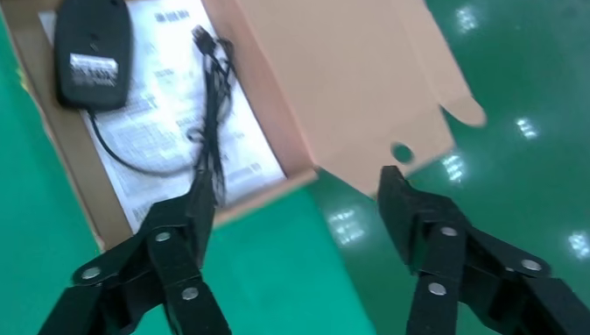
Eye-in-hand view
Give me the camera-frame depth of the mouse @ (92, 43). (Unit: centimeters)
29.0 cm

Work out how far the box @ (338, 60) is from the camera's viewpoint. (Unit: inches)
14.8 in

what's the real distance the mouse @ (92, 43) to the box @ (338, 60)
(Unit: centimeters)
21.9 cm

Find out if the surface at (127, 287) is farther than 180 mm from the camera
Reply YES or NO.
NO

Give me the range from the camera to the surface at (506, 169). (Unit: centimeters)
57.4 cm

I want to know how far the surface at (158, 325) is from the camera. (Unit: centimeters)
28.7 cm

